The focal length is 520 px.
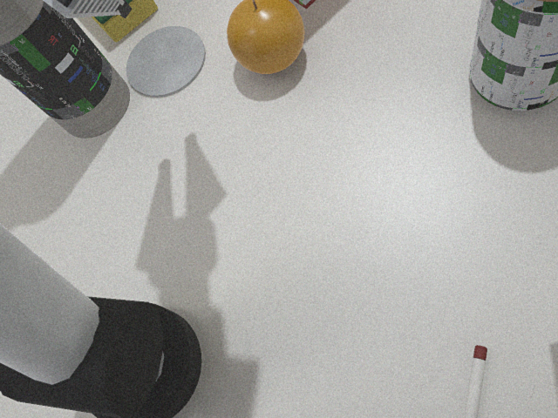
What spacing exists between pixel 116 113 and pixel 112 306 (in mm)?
285

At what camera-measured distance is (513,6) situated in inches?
14.71

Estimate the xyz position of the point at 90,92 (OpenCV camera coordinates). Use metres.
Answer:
(-0.193, -0.119, 0.532)

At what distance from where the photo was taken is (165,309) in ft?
1.488

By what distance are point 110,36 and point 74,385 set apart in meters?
0.435

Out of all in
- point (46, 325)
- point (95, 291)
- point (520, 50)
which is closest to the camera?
point (46, 325)

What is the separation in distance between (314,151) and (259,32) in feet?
0.413

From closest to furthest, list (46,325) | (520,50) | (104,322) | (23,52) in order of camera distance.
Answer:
(46,325), (104,322), (520,50), (23,52)

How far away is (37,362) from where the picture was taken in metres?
0.308

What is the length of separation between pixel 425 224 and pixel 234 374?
0.212m

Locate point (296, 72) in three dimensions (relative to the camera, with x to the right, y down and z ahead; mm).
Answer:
(19, -145, 555)

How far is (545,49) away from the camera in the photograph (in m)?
0.397

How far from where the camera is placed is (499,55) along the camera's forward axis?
1.394 ft

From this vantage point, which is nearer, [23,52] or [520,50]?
[520,50]

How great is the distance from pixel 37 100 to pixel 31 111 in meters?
0.114

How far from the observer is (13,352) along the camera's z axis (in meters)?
0.292

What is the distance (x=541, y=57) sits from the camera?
406mm

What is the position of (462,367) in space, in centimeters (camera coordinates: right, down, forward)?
(14.5, 12.6, 41.3)

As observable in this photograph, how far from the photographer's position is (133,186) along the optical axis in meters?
0.548

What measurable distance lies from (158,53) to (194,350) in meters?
0.348

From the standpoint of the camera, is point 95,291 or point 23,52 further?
point 95,291

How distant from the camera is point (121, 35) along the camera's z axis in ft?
2.056

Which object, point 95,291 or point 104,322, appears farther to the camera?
point 95,291
